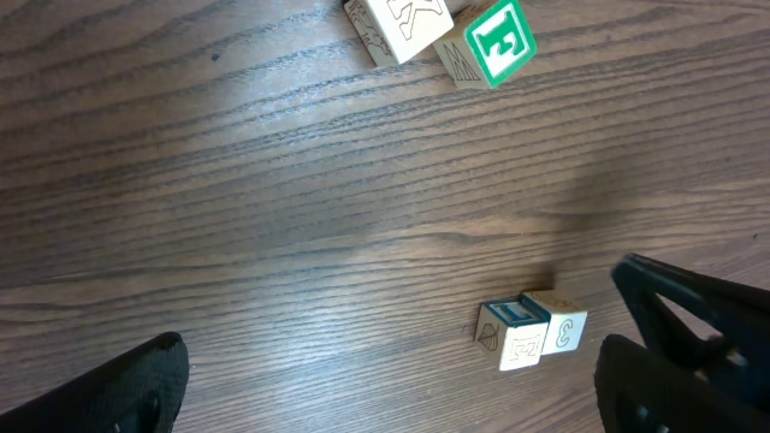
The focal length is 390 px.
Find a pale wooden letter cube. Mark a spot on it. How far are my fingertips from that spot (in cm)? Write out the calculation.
Where the fingertips would meet: pixel (382, 355), depth ≈ 9.5 cm
Pale wooden letter cube: pixel (511, 328), depth ≈ 22.7 cm
Ahead = object depth − fingertip depth = 22.7 − 9.5 = 13.2 cm
Right of the fingertips ≈ 7.4 cm
Down from the fingertips ≈ 3.1 cm
Distance = √(ahead² + right² + down²) = √(13.2² + 7.4² + 3.1²) = 15.4 cm
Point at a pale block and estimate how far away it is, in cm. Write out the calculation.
Location: (568, 318)
Edges: (548, 291), (571, 349)
Span in pixels = √((571 − 548)² + (349 − 291)²) = 62 px
True span ≈ 3.9 cm
Distance = focal length × true span ÷ span in pixels = 390 × 3.9 ÷ 62 = 24.5 cm
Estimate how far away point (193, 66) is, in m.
0.158
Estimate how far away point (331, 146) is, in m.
0.188
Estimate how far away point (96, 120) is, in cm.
15.2
